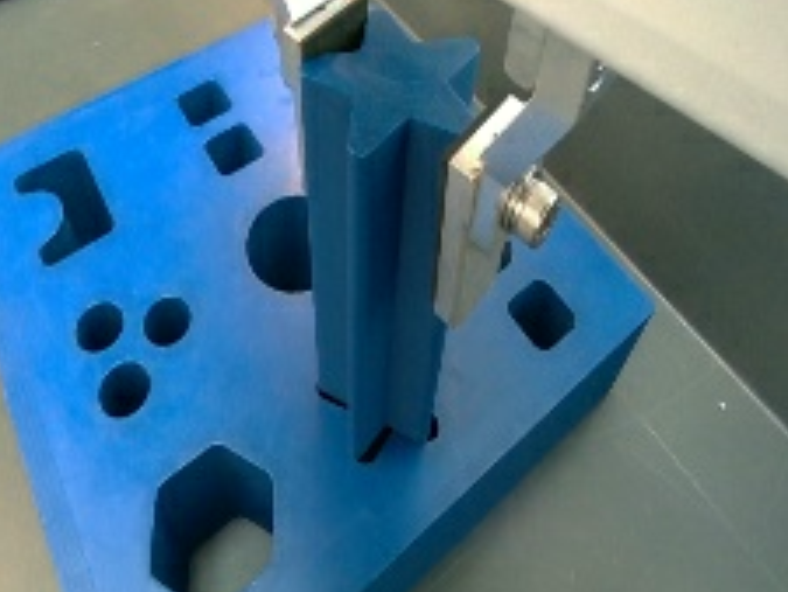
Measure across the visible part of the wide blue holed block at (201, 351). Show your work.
Actual size ≈ 23.9 cm
Opposite edges: (3, 148), (419, 573)
Size in the image = √((419 − 3)² + (573 − 148)²) = 595 px
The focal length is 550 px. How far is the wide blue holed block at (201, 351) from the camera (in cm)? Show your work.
Depth = focal length × actual size / size in the image = 550 × 23.9 / 595 = 22.1 cm
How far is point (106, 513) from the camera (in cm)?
17.9
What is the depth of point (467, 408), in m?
0.201
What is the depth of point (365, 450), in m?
0.187
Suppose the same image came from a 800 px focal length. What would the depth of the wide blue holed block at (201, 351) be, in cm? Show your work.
Depth = focal length × actual size / size in the image = 800 × 23.9 / 595 = 32.1 cm
